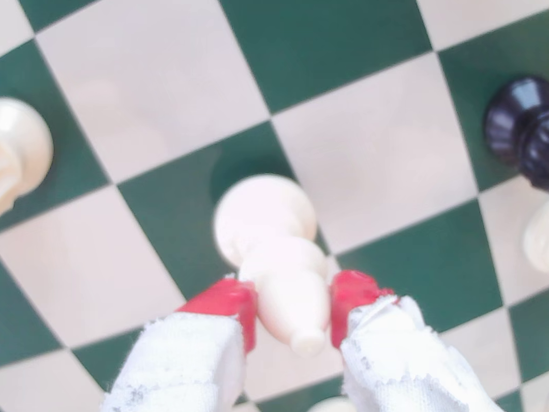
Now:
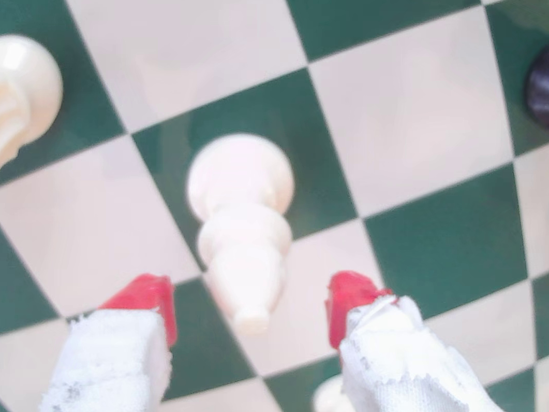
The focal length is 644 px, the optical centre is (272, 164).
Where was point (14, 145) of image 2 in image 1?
[9, 198]
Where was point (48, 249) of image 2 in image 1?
[49, 287]
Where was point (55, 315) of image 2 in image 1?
[60, 346]
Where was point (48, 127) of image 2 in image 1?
[41, 180]
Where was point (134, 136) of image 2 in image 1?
[119, 186]
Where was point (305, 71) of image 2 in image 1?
[268, 123]
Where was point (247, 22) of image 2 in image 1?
[212, 80]
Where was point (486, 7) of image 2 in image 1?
[439, 53]
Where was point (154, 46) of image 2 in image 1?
[131, 105]
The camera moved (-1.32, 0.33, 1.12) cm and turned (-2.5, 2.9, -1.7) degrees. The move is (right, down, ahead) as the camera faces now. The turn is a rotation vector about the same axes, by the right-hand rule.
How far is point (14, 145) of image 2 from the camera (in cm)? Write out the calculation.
Same point in image 1: (9, 198)
Lens distortion: too large to triangulate
Estimated depth ≈ 10.4 cm
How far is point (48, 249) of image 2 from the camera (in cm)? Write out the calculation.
Same point in image 1: (49, 287)
Lens distortion: too large to triangulate
Estimated depth ≈ 13.3 cm
